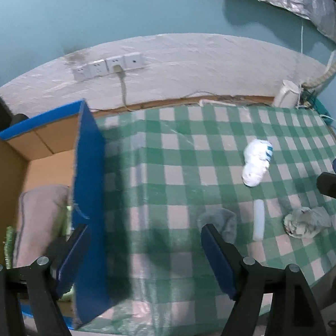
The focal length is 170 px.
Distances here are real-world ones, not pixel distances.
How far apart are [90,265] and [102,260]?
49 millimetres

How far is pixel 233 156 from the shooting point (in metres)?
0.32

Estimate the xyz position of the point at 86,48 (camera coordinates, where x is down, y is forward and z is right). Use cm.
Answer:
(-54.5, 57.3, -33.9)

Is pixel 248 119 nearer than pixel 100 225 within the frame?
No

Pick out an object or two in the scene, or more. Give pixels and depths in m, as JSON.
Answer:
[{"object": "beige cloth", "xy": [42, 214], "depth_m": 0.211}, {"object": "pale blue flat strip", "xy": [258, 220], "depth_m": 0.242}, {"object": "blue cardboard box", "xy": [89, 203], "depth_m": 0.196}, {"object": "checked tablecloth", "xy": [174, 164], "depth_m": 0.293}]

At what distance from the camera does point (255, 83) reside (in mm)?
869

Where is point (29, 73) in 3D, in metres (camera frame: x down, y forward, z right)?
(-0.496, 0.559, -0.666)

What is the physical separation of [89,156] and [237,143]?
0.28 m

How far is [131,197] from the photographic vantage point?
0.849 ft

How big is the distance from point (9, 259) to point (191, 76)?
0.97 metres

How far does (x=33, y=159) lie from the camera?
0.31 metres

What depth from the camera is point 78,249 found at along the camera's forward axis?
0.246ft

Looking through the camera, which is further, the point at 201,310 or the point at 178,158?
the point at 178,158

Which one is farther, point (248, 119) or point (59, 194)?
point (248, 119)

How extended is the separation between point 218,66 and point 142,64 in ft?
1.27

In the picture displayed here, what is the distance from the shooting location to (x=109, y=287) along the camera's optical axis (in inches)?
7.58

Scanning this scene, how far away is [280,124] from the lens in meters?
0.36

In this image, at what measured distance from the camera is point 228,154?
31.7 centimetres
